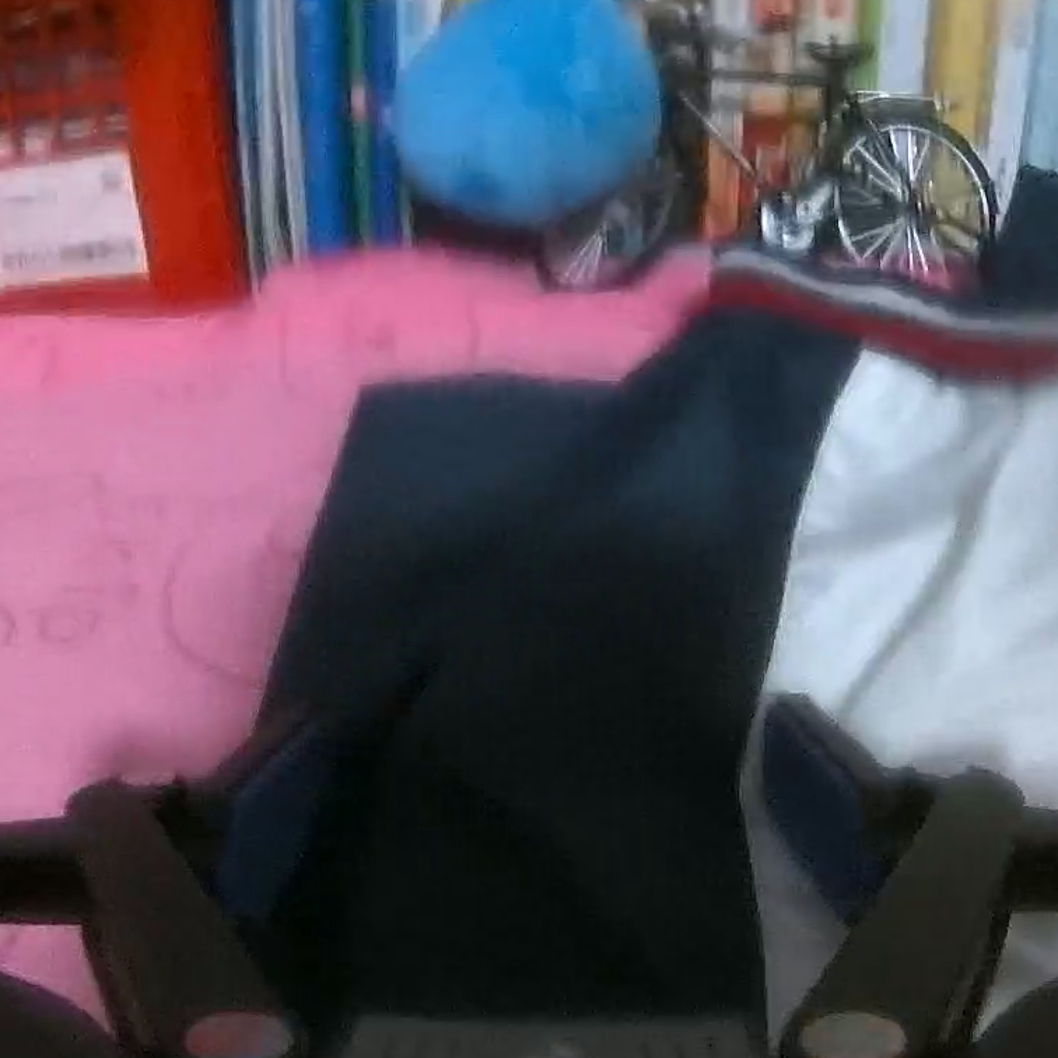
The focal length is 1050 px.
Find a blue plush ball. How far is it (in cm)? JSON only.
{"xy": [525, 109], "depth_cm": 26.1}
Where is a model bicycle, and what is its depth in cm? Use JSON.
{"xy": [890, 192], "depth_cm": 32.8}
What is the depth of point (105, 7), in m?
0.267
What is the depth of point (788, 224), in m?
0.323
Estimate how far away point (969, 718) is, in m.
0.137
